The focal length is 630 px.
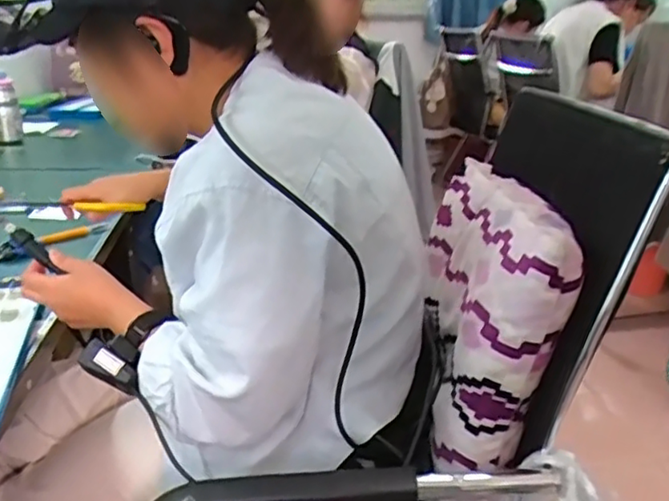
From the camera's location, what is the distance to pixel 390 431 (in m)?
0.69

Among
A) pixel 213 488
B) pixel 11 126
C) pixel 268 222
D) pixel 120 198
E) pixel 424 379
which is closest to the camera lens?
pixel 268 222

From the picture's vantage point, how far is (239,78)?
0.63 metres

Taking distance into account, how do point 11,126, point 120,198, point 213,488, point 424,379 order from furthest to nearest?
point 11,126, point 120,198, point 424,379, point 213,488

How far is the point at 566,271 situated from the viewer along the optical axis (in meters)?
0.53

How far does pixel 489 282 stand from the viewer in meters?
0.63

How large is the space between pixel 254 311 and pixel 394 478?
0.21 metres

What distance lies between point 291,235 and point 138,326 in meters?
0.24

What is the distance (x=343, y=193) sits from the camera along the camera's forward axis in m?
0.56

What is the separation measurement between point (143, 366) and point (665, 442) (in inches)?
52.17

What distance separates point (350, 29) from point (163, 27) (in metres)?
1.09

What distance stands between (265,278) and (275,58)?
0.784 feet

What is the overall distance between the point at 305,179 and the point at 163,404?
267mm

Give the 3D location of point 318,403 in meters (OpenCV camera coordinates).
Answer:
(-0.016, 0.156, 0.642)

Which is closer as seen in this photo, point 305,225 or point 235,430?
point 305,225

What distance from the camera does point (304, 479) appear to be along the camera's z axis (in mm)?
604

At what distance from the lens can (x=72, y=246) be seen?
101.6 cm

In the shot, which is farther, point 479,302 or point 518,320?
point 479,302

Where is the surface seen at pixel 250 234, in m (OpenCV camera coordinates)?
(-0.071, -0.013, 0.534)

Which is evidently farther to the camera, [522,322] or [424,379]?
[424,379]

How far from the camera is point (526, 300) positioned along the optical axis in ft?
1.83

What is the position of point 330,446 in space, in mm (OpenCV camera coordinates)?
(-4, 199, 641)

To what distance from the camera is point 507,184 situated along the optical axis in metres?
0.75
